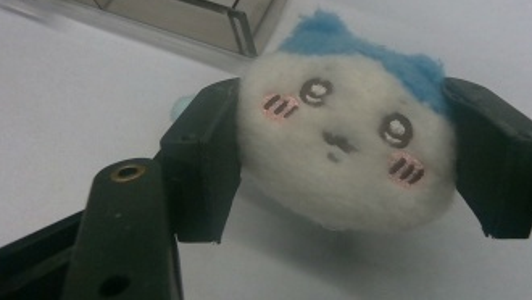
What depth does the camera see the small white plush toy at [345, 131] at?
2.8 in
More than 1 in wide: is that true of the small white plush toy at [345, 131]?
Yes
